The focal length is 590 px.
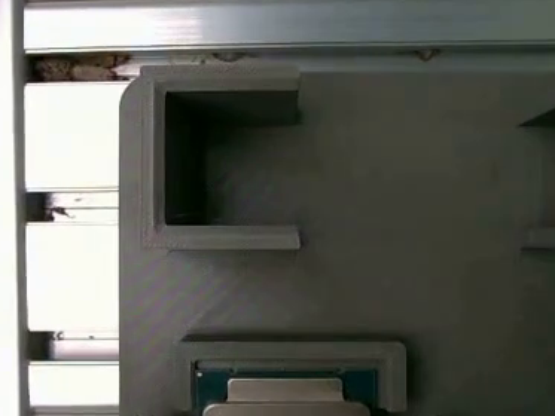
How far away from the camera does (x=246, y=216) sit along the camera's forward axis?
16.1 cm

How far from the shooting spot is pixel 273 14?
170 mm

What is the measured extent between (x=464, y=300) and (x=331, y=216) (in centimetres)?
4.3

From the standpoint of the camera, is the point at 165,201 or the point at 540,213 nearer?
the point at 165,201

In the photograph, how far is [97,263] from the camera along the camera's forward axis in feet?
0.546

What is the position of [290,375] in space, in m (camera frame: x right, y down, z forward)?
(0.003, 0.042, 0.148)

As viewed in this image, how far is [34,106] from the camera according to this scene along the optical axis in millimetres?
168

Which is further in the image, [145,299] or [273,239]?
[145,299]

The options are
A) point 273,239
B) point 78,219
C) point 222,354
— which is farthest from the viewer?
point 78,219

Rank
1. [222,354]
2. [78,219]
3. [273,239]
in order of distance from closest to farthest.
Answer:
[273,239]
[222,354]
[78,219]

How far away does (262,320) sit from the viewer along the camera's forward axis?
159 mm

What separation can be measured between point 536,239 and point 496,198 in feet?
0.052

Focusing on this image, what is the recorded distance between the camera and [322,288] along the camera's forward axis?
15.9 centimetres

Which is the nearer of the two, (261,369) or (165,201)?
(165,201)

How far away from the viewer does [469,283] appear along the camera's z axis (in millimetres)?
159

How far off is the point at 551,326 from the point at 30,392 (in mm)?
147

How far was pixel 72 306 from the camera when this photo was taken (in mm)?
166

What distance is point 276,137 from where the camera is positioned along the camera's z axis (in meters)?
0.162

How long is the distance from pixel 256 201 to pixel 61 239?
5.7 centimetres

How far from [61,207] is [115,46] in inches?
1.91

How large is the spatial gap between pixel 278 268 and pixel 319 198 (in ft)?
0.072

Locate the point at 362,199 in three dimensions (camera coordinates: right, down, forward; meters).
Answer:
(0.023, -0.002, 0.160)

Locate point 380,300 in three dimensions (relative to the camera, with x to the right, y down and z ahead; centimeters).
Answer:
(2.8, 2.5, 15.9)
